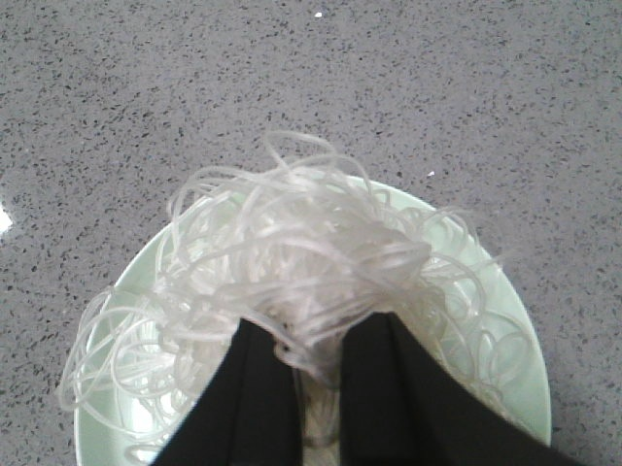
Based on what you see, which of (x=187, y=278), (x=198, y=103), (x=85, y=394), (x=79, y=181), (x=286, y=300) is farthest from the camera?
(x=198, y=103)

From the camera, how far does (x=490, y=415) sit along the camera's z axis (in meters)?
0.073

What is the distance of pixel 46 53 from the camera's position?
288 millimetres

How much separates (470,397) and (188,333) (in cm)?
8.3

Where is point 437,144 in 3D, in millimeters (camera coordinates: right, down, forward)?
(70, -42, 257)

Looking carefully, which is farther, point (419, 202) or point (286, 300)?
point (419, 202)

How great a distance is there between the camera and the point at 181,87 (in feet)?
0.907

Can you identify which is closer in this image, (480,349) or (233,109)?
(480,349)

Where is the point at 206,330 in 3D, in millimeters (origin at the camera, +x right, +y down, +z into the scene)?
(-27, 29, 126)

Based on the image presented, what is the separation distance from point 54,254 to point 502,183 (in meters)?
0.225

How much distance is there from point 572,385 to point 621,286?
5.4 cm

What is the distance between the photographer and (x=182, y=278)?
0.146 metres

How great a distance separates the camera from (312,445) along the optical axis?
0.102 metres

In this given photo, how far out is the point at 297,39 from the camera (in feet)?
0.955

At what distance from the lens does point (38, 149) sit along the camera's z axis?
26.0 cm

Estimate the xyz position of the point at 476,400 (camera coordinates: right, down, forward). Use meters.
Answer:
(0.027, 0.028, 0.076)

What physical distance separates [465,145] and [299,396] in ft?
0.656

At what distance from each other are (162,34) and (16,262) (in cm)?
15.6

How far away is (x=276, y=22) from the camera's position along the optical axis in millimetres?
297

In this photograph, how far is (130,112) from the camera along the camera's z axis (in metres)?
0.270

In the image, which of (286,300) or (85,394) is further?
(85,394)

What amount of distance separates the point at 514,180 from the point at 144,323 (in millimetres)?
190

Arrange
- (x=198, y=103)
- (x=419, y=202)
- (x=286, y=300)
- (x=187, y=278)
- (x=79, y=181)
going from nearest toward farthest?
1. (x=286, y=300)
2. (x=187, y=278)
3. (x=419, y=202)
4. (x=79, y=181)
5. (x=198, y=103)
